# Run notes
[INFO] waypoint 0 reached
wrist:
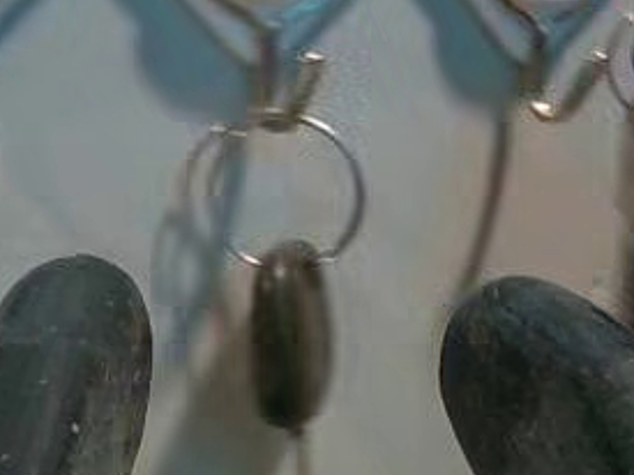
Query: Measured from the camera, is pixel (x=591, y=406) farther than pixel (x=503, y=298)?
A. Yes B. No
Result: B
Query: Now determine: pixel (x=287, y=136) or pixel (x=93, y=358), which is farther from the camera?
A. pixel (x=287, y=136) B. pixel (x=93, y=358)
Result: A
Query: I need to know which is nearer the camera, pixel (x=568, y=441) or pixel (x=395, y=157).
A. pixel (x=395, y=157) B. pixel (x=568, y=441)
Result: B
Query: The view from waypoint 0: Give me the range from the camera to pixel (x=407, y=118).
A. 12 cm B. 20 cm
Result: B
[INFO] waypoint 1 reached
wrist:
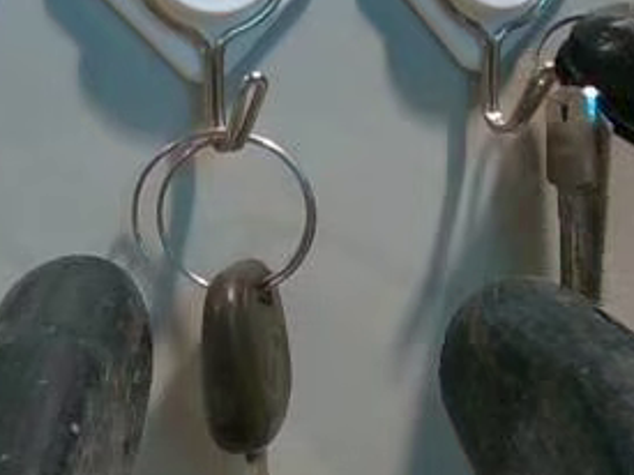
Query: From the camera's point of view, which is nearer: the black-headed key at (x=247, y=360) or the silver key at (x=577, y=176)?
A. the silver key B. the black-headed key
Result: B
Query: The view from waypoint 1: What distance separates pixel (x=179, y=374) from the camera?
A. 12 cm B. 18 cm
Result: B
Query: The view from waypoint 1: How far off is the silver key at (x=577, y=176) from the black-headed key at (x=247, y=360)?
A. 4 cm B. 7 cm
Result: B
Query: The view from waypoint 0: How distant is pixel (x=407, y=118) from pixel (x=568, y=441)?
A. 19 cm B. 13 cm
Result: B
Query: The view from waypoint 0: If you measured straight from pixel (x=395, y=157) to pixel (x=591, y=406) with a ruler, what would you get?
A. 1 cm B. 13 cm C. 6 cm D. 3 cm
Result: B
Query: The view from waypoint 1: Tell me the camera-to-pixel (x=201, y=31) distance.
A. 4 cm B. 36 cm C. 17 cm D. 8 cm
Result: C
